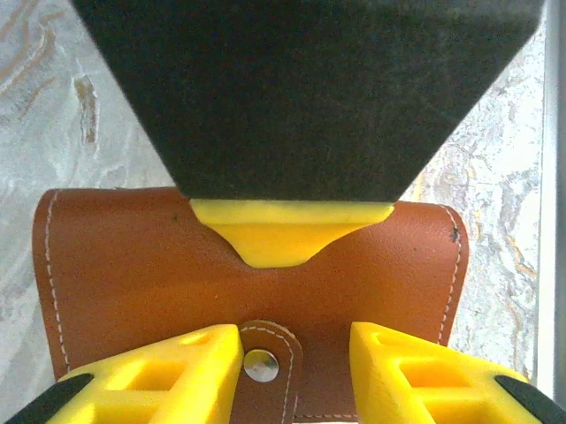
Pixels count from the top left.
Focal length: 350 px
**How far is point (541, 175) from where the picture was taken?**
0.167 meters.

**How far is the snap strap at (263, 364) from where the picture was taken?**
0.090 meters.

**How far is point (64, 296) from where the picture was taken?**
0.079 meters.

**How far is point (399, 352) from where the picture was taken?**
0.072 meters.

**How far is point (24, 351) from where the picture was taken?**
0.104 meters.

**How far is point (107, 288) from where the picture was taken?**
0.080 meters.

